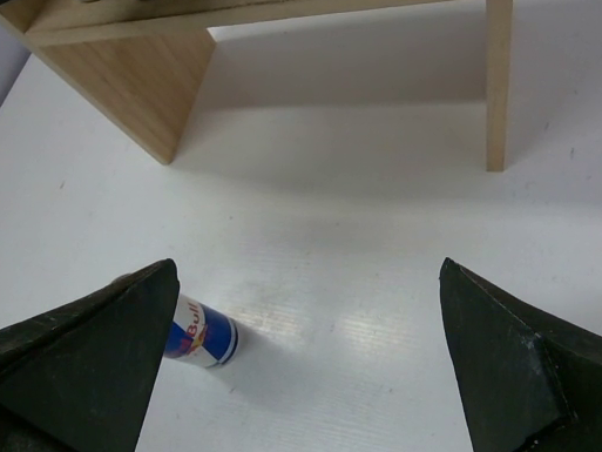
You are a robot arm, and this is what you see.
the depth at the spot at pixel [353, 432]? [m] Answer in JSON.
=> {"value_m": 0.375}
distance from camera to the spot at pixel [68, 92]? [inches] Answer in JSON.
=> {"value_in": 28.1}
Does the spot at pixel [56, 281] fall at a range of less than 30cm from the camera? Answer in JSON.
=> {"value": false}
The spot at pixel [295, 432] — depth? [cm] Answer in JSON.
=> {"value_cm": 39.2}
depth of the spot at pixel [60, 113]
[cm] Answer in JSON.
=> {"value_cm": 70.0}
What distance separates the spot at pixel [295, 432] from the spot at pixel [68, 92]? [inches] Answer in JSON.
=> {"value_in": 24.0}
